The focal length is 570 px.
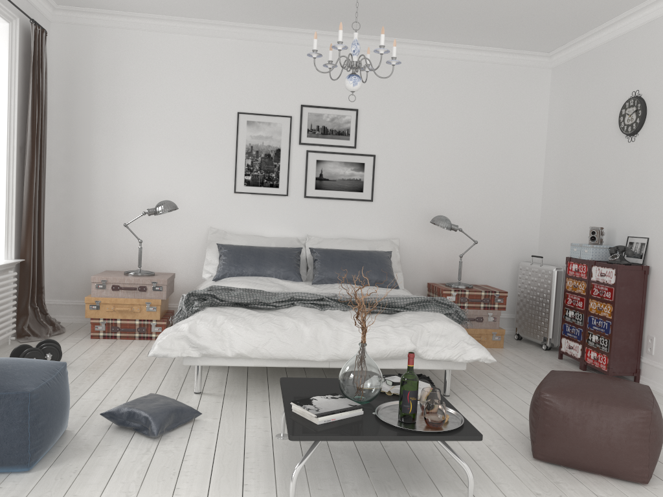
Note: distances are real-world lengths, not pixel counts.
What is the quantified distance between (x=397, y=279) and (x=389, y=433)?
336 centimetres

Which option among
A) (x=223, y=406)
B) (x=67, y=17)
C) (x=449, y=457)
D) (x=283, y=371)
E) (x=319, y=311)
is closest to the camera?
(x=449, y=457)

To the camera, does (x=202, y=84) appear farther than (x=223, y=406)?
Yes

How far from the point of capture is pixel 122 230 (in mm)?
5692

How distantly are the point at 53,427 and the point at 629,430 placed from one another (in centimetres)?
269

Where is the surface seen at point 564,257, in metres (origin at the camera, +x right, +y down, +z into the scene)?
(2.33, 0.09, 5.75)

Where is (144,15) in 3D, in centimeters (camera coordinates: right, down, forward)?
(-180, -223, 551)

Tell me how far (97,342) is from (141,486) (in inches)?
109

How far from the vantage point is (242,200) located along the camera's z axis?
5828 mm

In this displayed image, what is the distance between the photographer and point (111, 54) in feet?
18.3

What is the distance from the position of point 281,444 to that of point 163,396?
0.77m

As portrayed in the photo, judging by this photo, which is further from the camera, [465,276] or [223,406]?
[465,276]

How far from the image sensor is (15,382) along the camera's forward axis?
2546mm

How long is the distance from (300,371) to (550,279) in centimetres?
268

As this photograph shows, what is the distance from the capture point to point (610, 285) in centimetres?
453

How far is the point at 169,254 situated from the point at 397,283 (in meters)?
2.29

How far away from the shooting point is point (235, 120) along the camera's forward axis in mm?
5768

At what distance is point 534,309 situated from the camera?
5.71 meters

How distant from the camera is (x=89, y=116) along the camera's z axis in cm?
558

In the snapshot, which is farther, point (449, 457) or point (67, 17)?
point (67, 17)

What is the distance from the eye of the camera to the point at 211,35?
5.67 meters

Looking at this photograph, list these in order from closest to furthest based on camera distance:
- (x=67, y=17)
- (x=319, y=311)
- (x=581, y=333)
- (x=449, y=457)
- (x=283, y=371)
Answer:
(x=449, y=457) < (x=319, y=311) < (x=283, y=371) < (x=581, y=333) < (x=67, y=17)

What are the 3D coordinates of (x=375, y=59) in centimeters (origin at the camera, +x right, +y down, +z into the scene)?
(46, -194, 591)
